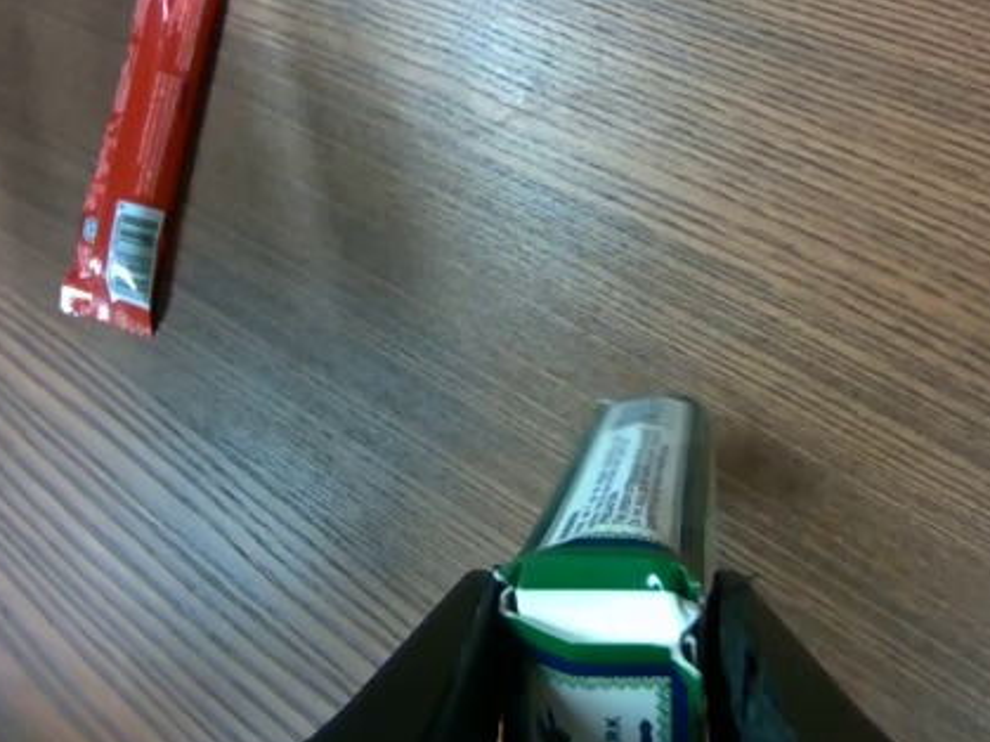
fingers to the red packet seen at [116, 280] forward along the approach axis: 15.7 cm
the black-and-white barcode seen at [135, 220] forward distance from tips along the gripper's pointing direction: 16.3 cm
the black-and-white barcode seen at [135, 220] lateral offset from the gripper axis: left 15.1 cm
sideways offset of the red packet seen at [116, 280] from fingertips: left 15.9 cm
